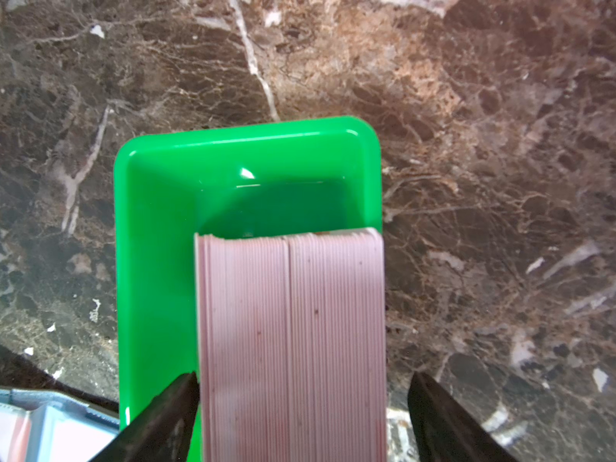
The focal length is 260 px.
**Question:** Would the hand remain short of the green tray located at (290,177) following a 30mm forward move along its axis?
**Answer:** yes

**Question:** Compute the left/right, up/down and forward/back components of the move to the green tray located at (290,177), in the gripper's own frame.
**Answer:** 6mm to the left, then 58mm up, then 56mm forward

